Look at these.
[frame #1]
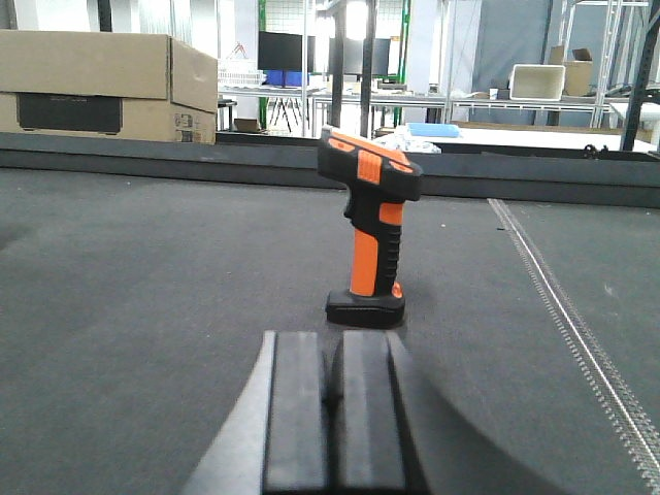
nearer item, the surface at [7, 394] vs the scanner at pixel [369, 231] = The surface at [7, 394]
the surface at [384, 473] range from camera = 72 millimeters
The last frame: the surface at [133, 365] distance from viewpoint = 429 millimeters
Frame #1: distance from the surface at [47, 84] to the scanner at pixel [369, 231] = 975 millimeters
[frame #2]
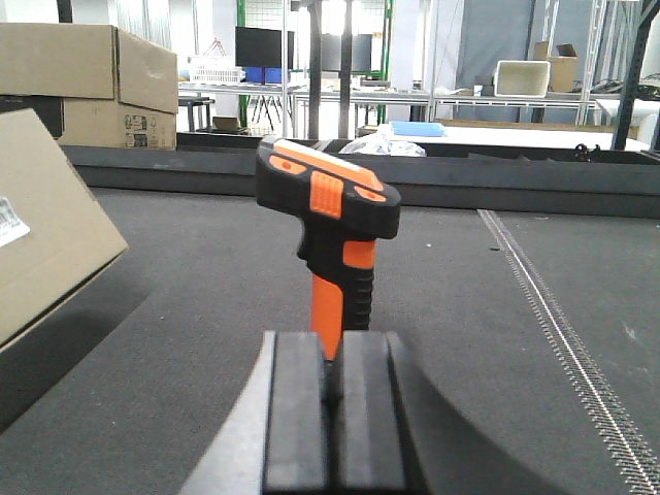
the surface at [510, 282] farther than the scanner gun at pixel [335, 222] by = 266 millimeters
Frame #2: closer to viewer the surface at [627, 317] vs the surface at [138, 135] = The surface at [627, 317]
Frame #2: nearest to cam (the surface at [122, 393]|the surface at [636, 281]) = The surface at [122, 393]
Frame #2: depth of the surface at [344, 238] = 354 millimeters
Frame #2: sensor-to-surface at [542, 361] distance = 444 millimeters
